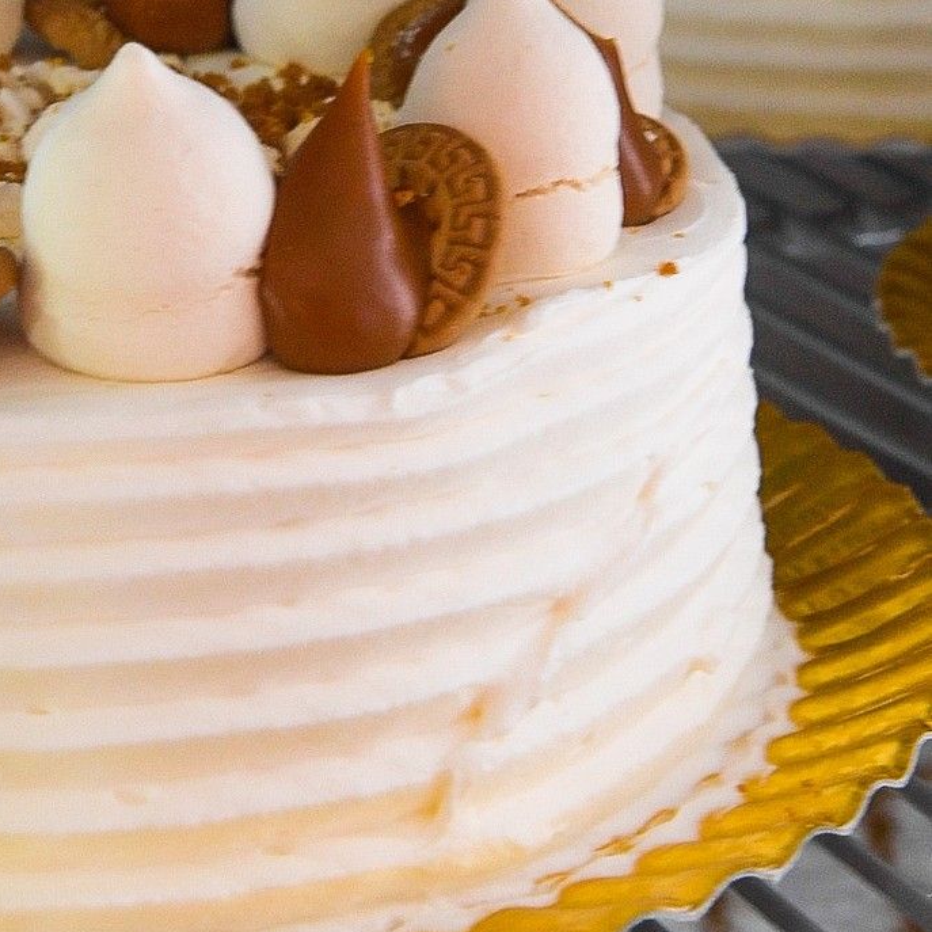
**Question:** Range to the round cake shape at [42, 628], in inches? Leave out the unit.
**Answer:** 27.9

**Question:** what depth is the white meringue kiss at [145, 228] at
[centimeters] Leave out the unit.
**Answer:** 69.9

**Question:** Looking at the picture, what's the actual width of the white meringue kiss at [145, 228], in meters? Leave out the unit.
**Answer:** 0.040

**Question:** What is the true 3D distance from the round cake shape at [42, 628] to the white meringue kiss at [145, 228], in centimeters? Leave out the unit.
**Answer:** 6.8

